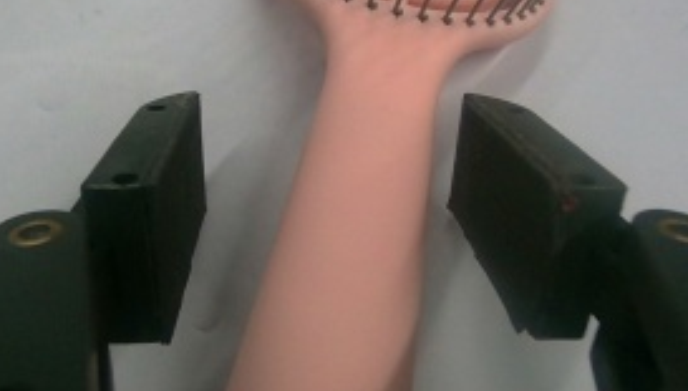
Taking the handle seen at (349, 248) as the closer one, how much farther is the spot at (626, 99)? I need it in cm.
=> about 4.7cm
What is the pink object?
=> A hairbrush
The handle seen at (349, 248) and the spot at (550, 261): distance? I need it in cm.
=> about 2.7cm
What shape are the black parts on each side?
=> They are blocky, with flat faces and angled edges.
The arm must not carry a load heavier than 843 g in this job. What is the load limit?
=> 843 g
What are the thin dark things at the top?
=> They are the bristles of a hairbrush.
